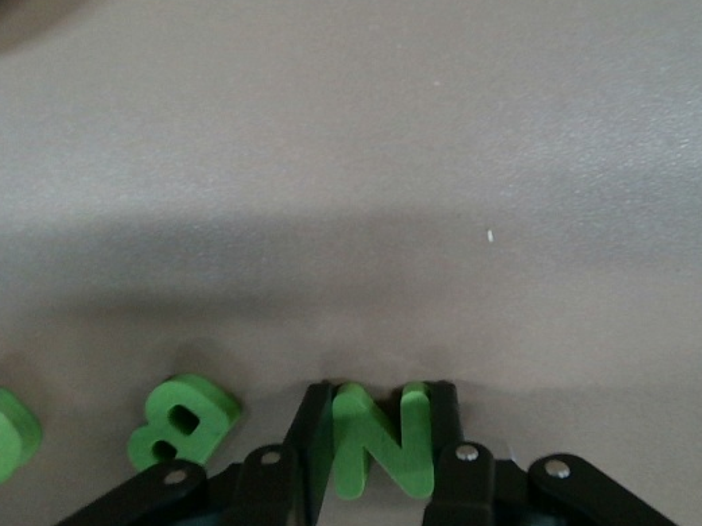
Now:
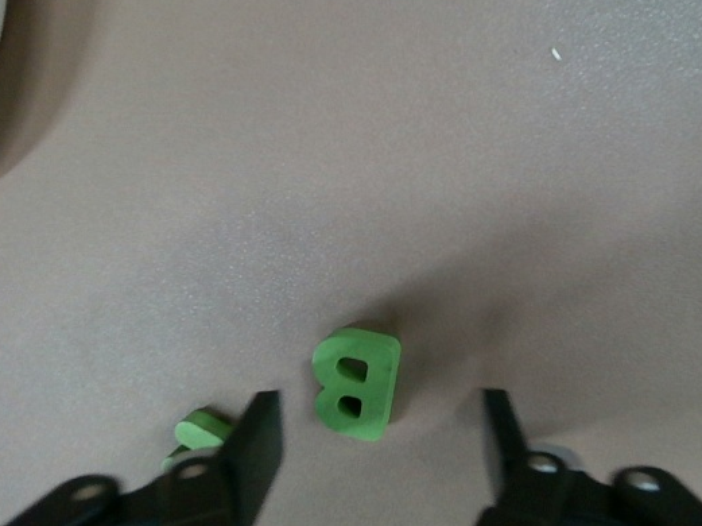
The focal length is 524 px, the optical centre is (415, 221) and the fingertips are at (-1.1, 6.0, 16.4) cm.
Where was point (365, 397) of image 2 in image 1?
[182, 449]
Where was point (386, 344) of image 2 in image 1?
[225, 412]
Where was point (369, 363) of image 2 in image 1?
[202, 421]
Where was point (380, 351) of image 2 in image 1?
[217, 415]
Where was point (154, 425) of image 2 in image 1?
out of view
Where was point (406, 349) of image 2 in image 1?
[240, 424]
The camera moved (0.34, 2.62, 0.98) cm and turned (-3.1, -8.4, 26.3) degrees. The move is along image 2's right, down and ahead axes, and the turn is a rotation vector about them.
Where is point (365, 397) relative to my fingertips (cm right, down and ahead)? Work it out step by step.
Match in image 1: (182, 449)
Lens distortion: small
Without the rotation = (182, 449) rotated by (3.1, 8.4, -26.3) degrees = (380, 467)
Parallax in y = 467 − 397 = 70 px
Pixels from centre = 467 − 221 = 246 px
Depth = (focal length × move down − pixels from centre × move ahead) / parallax = (524 × 2.62 − 246 × 0.98) / 70 = (1372.88 − 241.08) / 70 = 1131.8 / 70 = 16.2 cm
Right of the camera = (x − centre x) × depth / focal length = (365 − 415) × 16.2 / 524 = -1.5 cm
Down from the camera = (y − centre y) × depth / focal length = (397 − 221) × 16.2 / 524 = 5.4 cm
From the fingertips = (right, down, depth) − fingertips = (-1.5, 5.4, 16.2) − (-1.1, 6.0, 16.4) = (-0.4, -0.6, -0.2) cm
Between the fingers? yes
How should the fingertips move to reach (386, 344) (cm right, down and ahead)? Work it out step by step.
Match in image 1: (225, 412)
Lens distortion: small
Without the rotation = (225, 412) rotated by (3.1, 8.4, -26.3) degrees = (400, 420)
Parallax in y = 420 − 344 = 76 px
Pixels from centre = 420 − 221 = 199 px
Depth = (focal length × move down − pixels from centre × move ahead) / parallax = (524 × 2.62 − 199 × 0.98) / 76 = (1372.88 − 195.02) / 76 = 1177.86 / 76 = 15.5 cm
Right of the camera = (x − centre x) × depth / focal length = (386 − 415) × 15.5 / 524 = -0.9 cm
Down from the camera = (y − centre y) × depth / focal length = (344 − 221) × 15.5 / 524 = 3.6 cm
From the fingertips = (right, down, depth) − fingertips = (-0.9, 3.6, 15.5) − (-1.1, 6.0, 16.4) = (0.2, -2.4, -0.9) cm
Between the fingers? no
